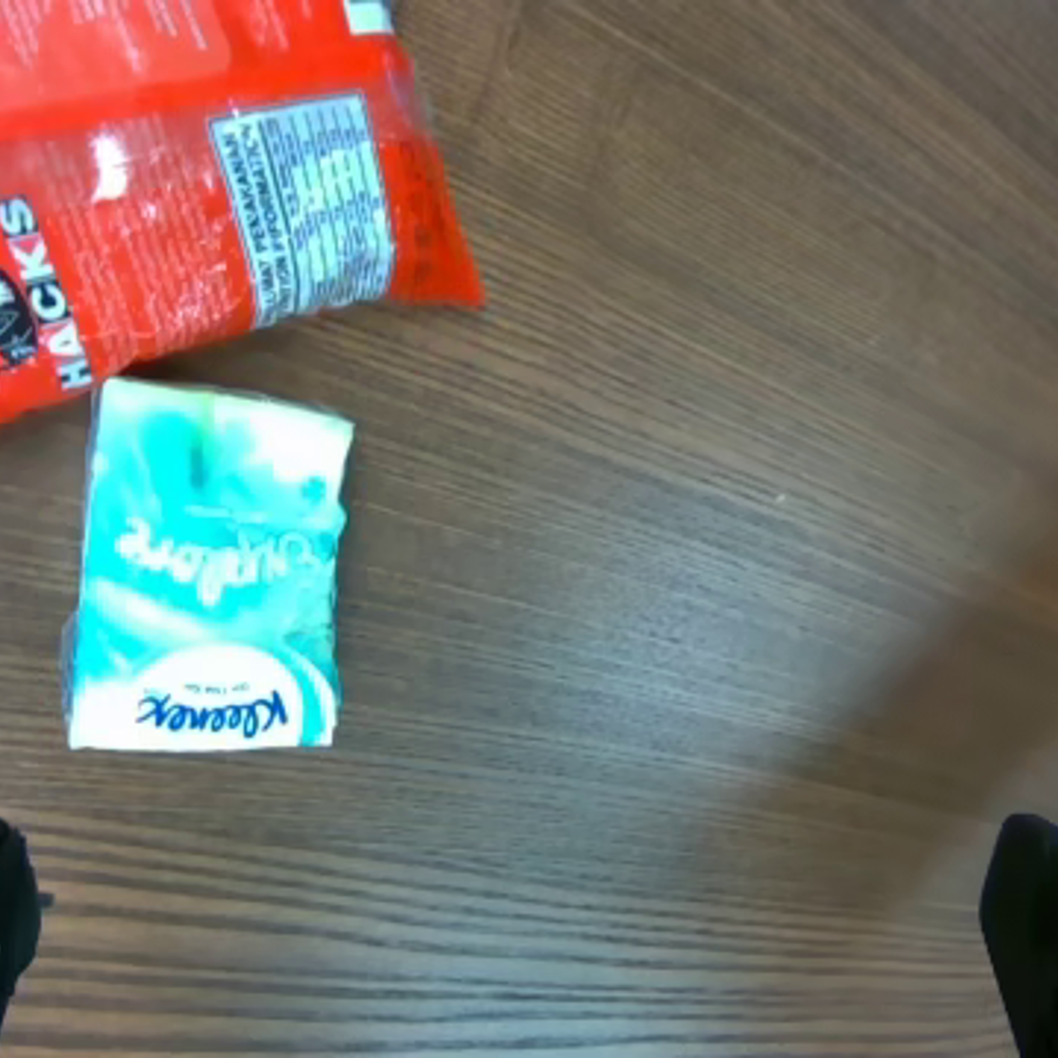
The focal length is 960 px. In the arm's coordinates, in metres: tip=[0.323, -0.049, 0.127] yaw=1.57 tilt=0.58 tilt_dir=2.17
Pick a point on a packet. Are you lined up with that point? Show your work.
Packet: at (198, 642)
Spot straight below the gripper: (245, 629)
Offset right in the image ≈ -0.010 m
Offset up in the image ≈ -0.002 m
Image right, in the arm's axes = (cos(yaw), sin(yaw)) = (cos(1.57), sin(1.57)) = (0.001, 1.000)
Image up, in the arm's axes = (-sin(yaw), cos(yaw)) = (-1.000, 0.001)
Move = offset right × image right + offset up × image up = -0.010 × (0.001, 1.000) + (-0.002) × (-1.000, 0.001) = (0.002, -0.010) m
New position = tip + move = (0.323, -0.049) + (0.002, -0.010) = (0.325, -0.059) m
Distance to move = √(0.002² + (-0.010)²) = 0.010 m
Lined up (within 0.02 m)? 0.010 < 0.02, so yes
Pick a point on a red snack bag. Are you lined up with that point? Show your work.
Red snack bag: at (33, 189)
Spot straight below the gripper: (245, 629)
Offset right in the image ≈ -0.035 m
Offset up in the image ≈ 0.081 m
Image right, in the arm's axes = (cos(yaw), sin(yaw)) = (cos(1.57), sin(1.57)) = (0.001, 1.000)
Image up, in the arm's axes = (-sin(yaw), cos(yaw)) = (-1.000, 0.001)
Move = offset right × image right + offset up × image up = -0.035 × (0.001, 1.000) + 0.081 × (-1.000, 0.001) = (-0.081, -0.035) m
New position = tip + move = (0.323, -0.049) + (-0.081, -0.035) = (0.242, -0.084) m
Distance to move = √((-0.081)² + (-0.035)²) = 0.088 m
Lined up (within 0.02 m)? 0.088 ≥ 0.02, so no
